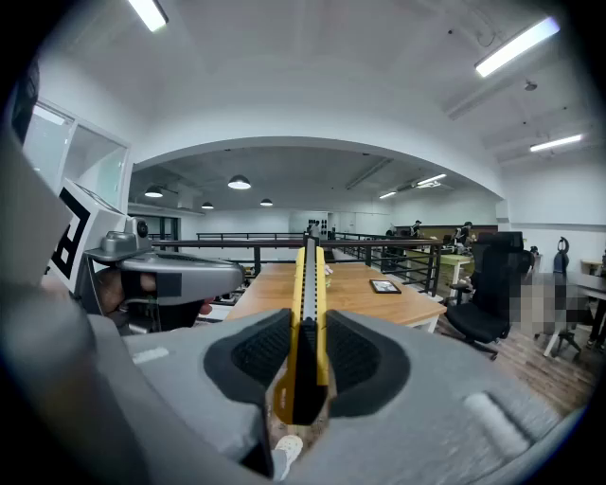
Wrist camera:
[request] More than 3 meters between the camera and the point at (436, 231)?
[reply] yes
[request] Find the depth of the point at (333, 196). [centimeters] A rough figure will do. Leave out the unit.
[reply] 670
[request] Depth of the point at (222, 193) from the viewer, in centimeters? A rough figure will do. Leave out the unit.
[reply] 617
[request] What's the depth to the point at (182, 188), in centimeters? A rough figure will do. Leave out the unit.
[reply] 434
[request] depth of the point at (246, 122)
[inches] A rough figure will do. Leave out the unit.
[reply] 53
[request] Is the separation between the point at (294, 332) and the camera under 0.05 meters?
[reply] no
